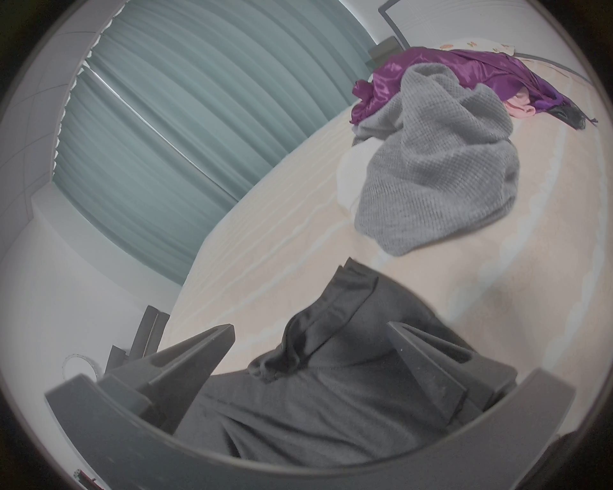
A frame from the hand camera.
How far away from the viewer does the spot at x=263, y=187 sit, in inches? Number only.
29.7
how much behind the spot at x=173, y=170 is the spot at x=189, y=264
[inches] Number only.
26.2
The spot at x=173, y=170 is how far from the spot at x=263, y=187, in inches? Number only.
40.1
